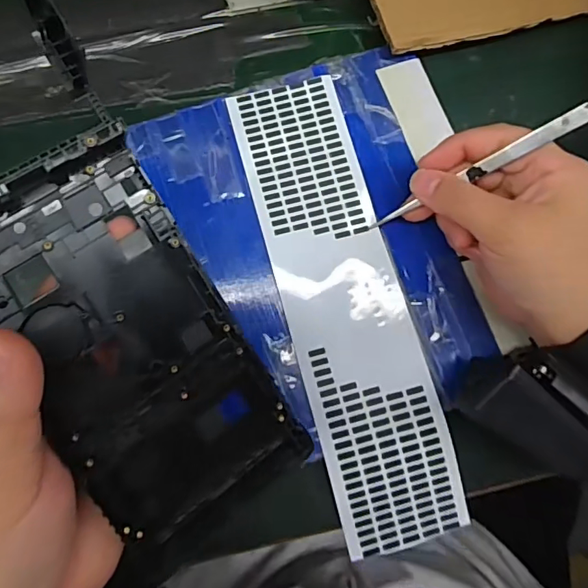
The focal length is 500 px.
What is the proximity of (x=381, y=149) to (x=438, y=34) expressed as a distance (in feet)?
0.280

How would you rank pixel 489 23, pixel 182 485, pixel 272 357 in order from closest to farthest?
pixel 182 485 < pixel 272 357 < pixel 489 23

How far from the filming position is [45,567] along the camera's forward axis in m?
0.170

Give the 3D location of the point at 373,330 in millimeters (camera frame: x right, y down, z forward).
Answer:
(41, 16, 286)

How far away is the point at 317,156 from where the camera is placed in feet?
0.938

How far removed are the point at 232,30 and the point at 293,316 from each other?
18.3 cm

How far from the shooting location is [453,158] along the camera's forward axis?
0.261 meters

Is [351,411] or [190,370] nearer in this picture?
[190,370]

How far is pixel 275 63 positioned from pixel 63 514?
25.9 cm

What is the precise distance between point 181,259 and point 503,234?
0.145 meters

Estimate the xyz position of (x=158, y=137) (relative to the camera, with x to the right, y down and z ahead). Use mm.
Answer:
(-80, -92, 276)

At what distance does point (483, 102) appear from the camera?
0.316 metres

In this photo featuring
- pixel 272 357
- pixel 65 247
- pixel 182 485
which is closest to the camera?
pixel 65 247

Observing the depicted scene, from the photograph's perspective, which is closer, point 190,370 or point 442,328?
point 190,370

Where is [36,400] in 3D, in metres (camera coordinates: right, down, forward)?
(-0.079, 0.031, 0.155)

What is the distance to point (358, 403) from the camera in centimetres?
28.4

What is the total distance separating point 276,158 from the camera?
283 millimetres

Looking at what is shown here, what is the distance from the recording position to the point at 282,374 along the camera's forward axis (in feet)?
0.920

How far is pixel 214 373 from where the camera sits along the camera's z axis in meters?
0.199

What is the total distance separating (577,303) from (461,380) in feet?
0.248

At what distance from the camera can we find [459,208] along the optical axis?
0.248 metres

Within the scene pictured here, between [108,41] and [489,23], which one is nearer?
[108,41]

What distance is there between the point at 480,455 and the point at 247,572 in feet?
0.621
